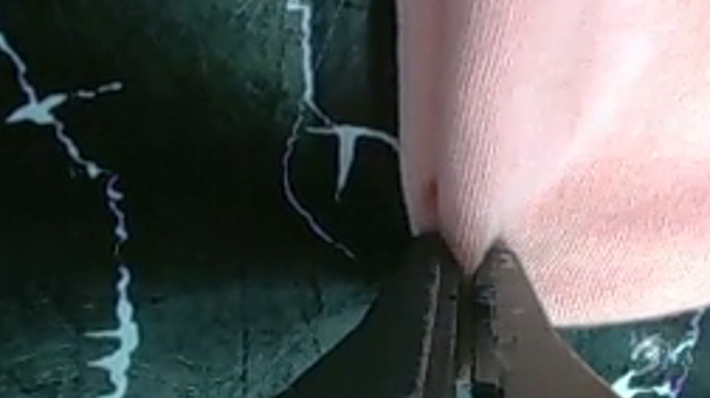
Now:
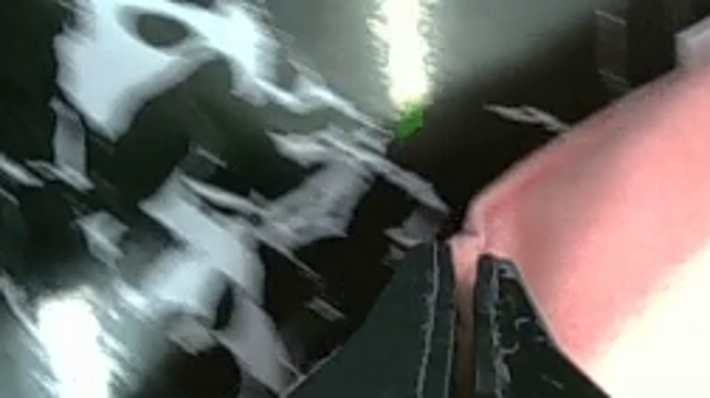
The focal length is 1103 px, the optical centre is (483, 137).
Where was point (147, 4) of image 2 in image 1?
out of view
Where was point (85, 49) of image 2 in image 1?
out of view
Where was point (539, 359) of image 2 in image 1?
on the gripper
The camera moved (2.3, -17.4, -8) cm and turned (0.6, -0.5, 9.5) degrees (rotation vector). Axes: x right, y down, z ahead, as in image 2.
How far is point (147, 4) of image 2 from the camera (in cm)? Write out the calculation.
Same point in image 1: out of view, so can't triangulate
Depth by eye ≈ 14.0 cm
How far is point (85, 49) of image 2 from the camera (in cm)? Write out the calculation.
Same point in image 1: out of view, so can't triangulate
Depth by eye ≈ 13.8 cm
